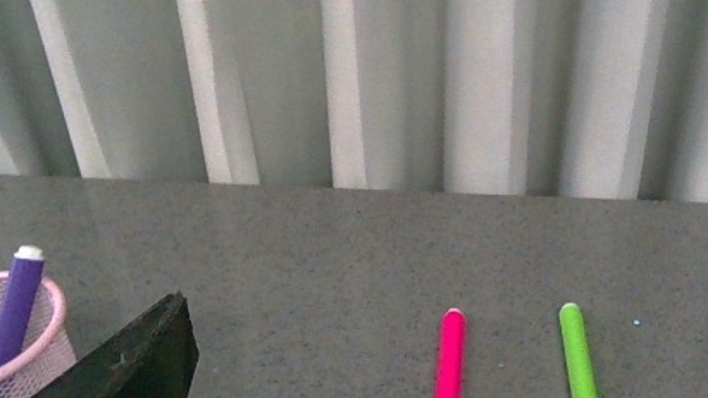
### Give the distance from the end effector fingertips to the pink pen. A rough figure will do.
0.36 metres

